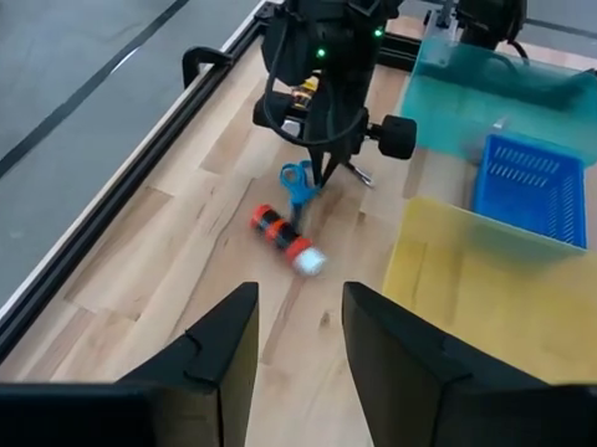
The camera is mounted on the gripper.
Input: What is the true 3D distance from the point at (25,86) to the point at (284,250)? A rough figure will do.
Output: 213 cm.
Input: For this image, determine the depth of the blue scissors @ (297,184). A rough figure will do.
Output: 49 cm.
Input: Tell me how far into the scene the red paint bottle @ (282,234) sits, measured from the camera. A rough figure will do.
Output: 45 cm.
Input: Which is nearer in depth, the point at (24,402) or the point at (284,250)?
Output: The point at (24,402).
Input: I'd like the distance from the camera to the point at (564,41). A rough figure will do.
Output: 235 cm.
